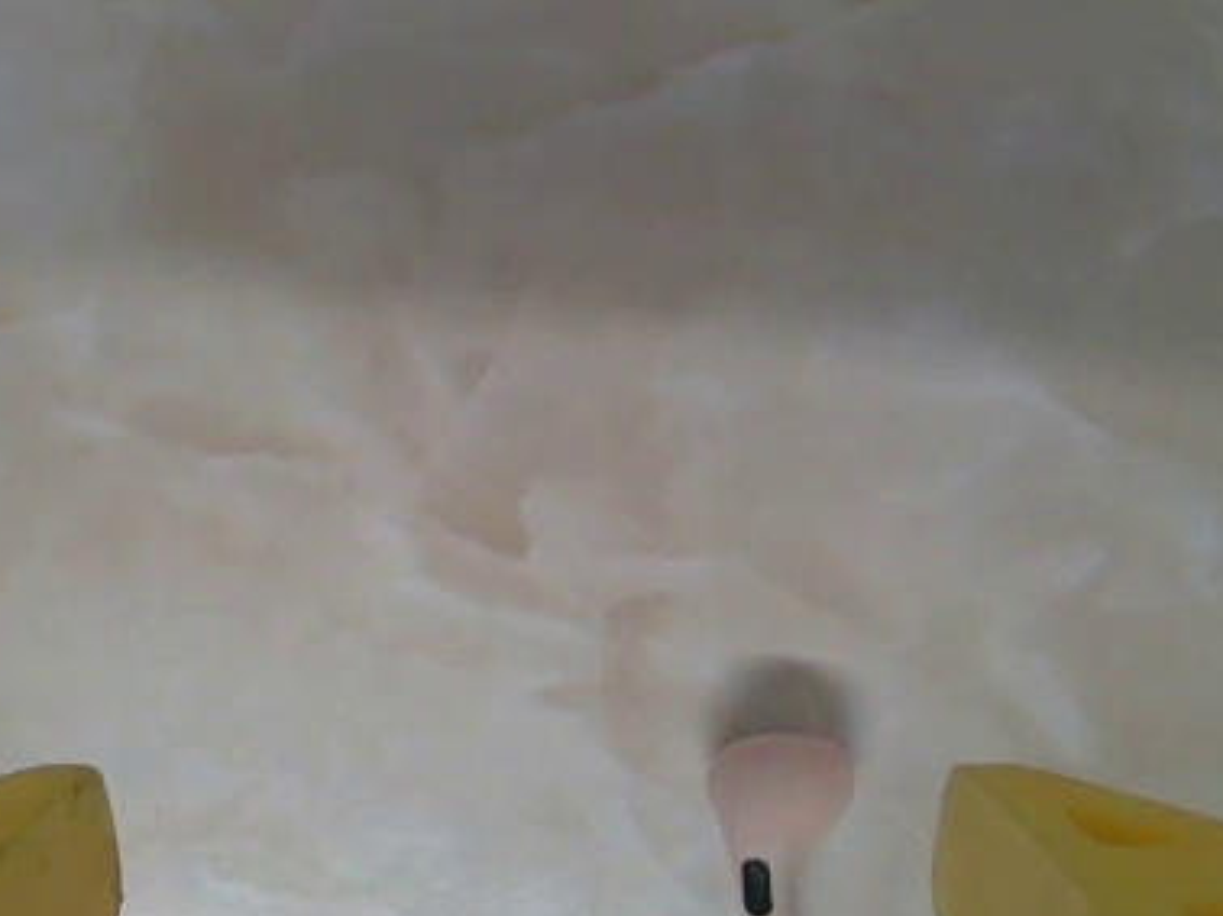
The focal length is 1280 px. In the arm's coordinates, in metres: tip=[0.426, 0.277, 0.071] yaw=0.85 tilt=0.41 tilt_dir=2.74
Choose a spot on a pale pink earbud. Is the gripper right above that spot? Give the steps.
Pale pink earbud: pixel (781, 788)
Spot straight below the gripper: (589, 612)
Offset right in the picture ~ 0.021 m
Offset up in the picture ~ -0.018 m
Picture right, in the arm's axes = (cos(yaw), sin(yaw)) = (cos(0.85), sin(0.85)) = (0.660, 0.751)
Picture up, in the arm's axes = (-sin(yaw), cos(yaw)) = (-0.751, 0.660)
Move = offset right * picture right + offset up * picture up = 0.021 * (0.660, 0.751) + (-0.018) * (-0.751, 0.660) = (0.027, 0.004) m
New position = tip + move = (0.426, 0.277) + (0.027, 0.004) = (0.453, 0.281) m
Distance to move = sqrt(0.027**2 + 0.004**2) = 0.027 m
Lined up (within 0.02 m)? 0.027 >= 0.02, so no
